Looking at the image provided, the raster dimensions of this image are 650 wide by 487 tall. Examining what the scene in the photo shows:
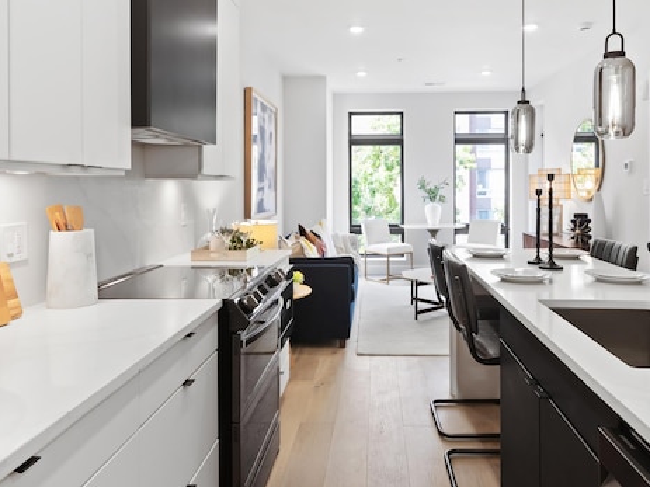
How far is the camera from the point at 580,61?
6.12 meters

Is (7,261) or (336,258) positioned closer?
(7,261)

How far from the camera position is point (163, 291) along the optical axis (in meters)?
2.14

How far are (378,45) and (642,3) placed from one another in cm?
242

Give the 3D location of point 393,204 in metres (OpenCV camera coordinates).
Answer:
(1.09, -0.62, 8.87)

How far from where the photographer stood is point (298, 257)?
4902 millimetres

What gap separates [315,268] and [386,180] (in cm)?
451

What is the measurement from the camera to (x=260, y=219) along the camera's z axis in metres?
5.68

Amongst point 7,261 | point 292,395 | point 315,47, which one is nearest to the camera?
point 7,261

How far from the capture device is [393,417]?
3301 millimetres

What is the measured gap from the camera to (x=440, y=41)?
5506 mm

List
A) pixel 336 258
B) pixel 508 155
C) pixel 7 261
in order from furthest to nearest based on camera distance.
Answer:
pixel 508 155 → pixel 336 258 → pixel 7 261

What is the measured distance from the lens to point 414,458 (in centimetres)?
278

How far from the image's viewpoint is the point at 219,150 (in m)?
3.02

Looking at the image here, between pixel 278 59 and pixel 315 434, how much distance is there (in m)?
4.49

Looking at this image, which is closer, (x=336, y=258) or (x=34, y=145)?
(x=34, y=145)

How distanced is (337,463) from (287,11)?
11.6 ft

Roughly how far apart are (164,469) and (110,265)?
1.12 m

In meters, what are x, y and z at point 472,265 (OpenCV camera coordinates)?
(0.78, 0.12, 2.95)

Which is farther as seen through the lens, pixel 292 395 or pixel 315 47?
pixel 315 47

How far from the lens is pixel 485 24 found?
490cm

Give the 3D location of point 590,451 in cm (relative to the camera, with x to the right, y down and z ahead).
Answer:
(59, 46, 124)

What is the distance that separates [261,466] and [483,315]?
1.37 m
